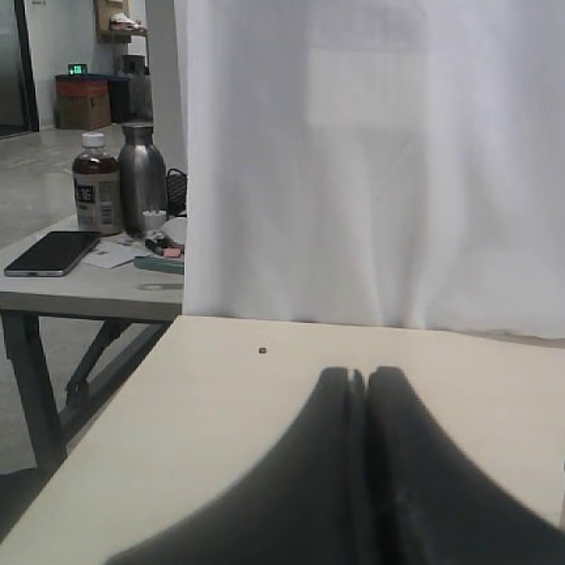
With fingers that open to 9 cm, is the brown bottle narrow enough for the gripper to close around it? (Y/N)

Y

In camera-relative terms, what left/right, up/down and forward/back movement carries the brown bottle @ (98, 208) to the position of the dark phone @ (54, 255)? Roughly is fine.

2 cm to the left, 8 cm down, 11 cm back

